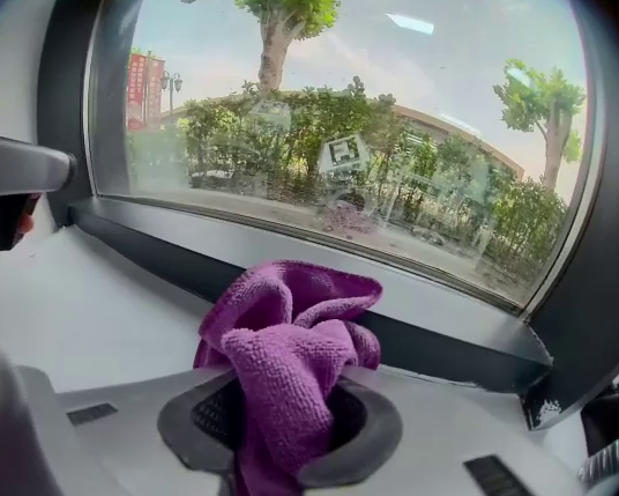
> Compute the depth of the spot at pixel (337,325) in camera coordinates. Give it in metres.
That's 0.086 m.
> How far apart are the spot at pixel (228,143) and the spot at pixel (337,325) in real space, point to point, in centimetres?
It comes to 21.0 cm.
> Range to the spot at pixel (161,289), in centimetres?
Its depth is about 13.1 cm.
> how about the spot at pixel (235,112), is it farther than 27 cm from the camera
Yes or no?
No.
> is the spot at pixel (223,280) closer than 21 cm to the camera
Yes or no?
Yes.
